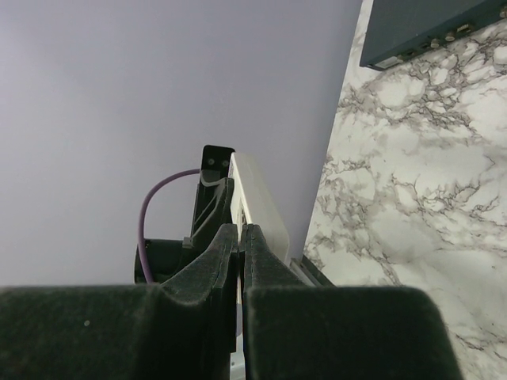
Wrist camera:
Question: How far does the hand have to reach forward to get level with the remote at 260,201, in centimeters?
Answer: 3.7 cm

